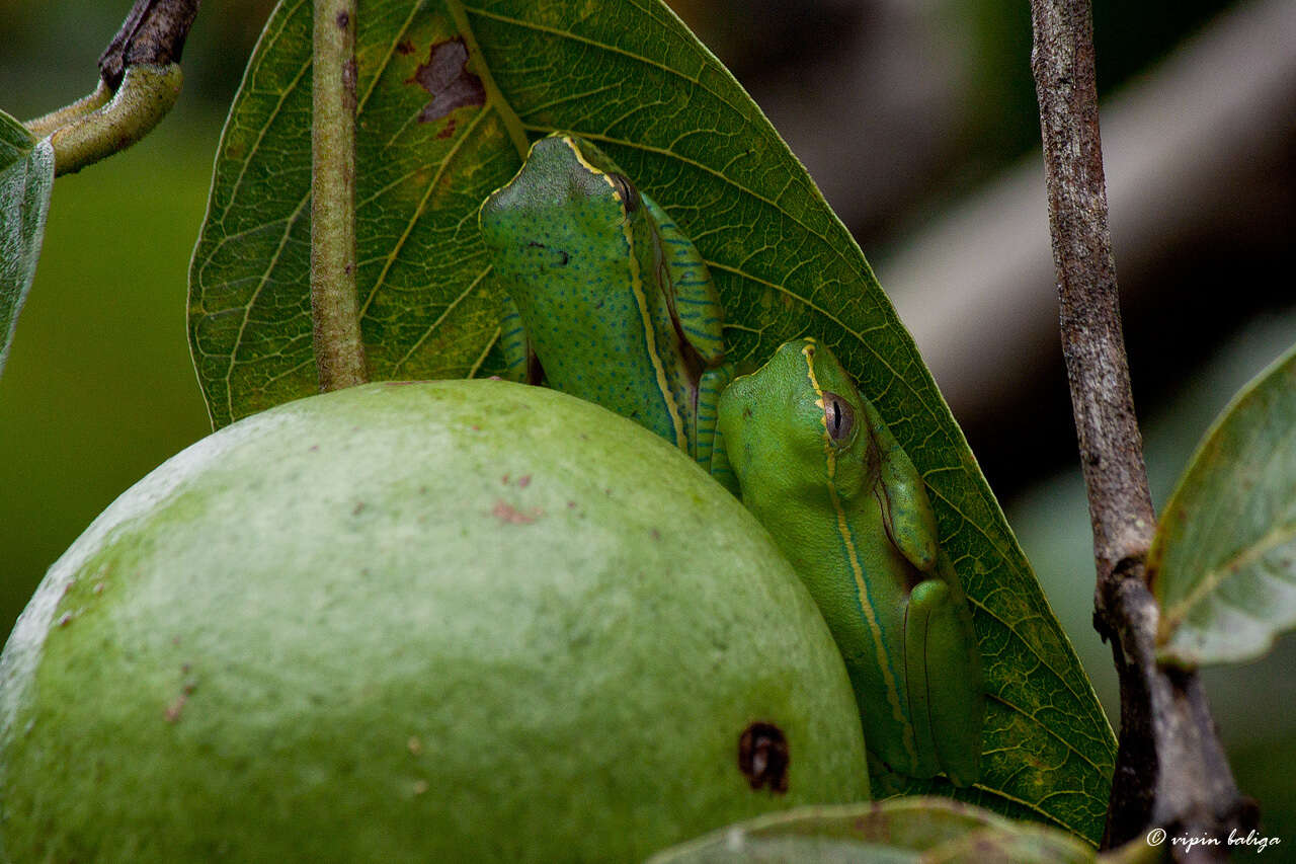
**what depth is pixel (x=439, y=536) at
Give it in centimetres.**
9.4 centimetres

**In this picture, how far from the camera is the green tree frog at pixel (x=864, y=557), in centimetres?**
12.9 centimetres

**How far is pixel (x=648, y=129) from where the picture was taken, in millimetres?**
132 millimetres

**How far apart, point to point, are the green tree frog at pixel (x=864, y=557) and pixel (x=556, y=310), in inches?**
1.1 inches

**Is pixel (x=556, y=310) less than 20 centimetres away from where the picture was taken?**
Yes

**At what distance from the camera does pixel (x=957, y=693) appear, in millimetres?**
124 millimetres

